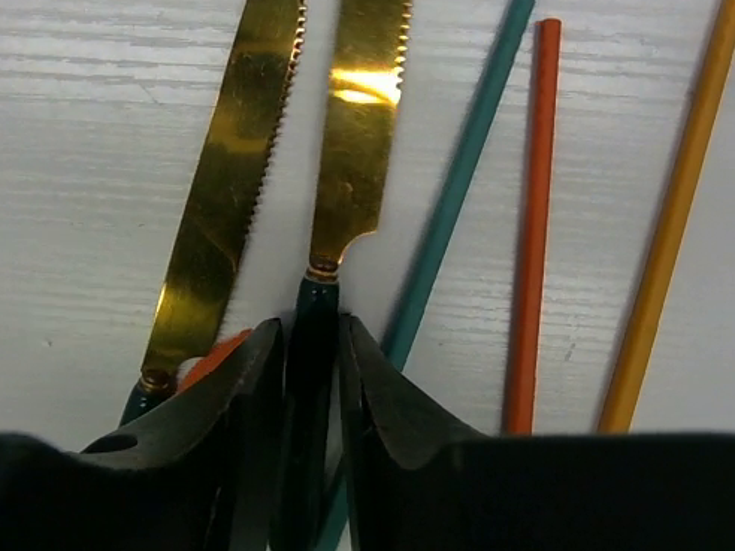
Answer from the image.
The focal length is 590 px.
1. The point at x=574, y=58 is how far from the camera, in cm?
Around 13.4 cm
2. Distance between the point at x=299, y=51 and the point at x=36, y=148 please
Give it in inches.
Around 2.6 in
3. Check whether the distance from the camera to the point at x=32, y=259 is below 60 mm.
No
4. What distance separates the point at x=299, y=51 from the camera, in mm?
Around 130 mm
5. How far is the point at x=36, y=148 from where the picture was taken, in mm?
Around 133 mm
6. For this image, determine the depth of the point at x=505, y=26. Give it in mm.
Around 131 mm
